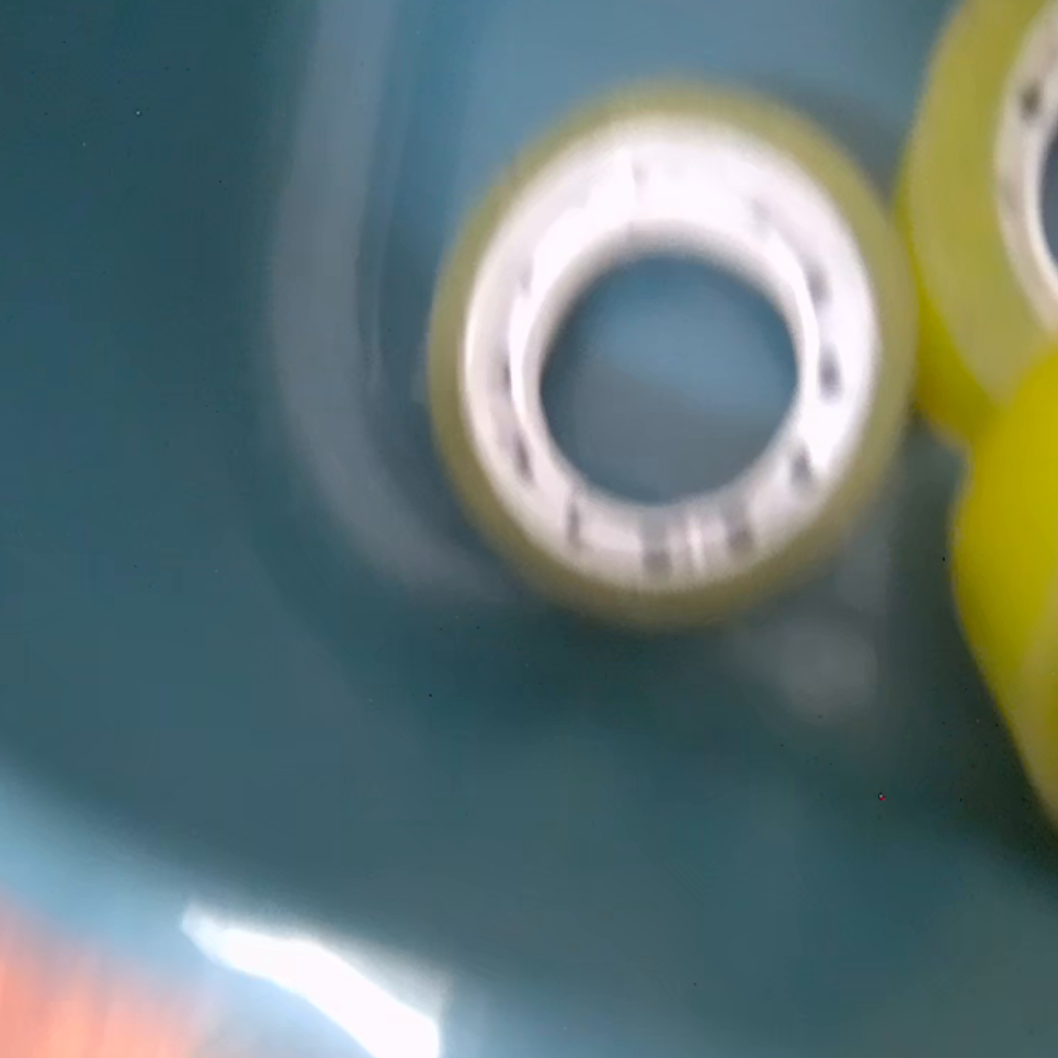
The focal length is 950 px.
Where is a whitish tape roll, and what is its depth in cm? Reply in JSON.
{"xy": [686, 167], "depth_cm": 8.5}
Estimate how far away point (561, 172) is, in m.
0.087
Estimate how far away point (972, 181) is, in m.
0.080
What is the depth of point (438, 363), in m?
0.091
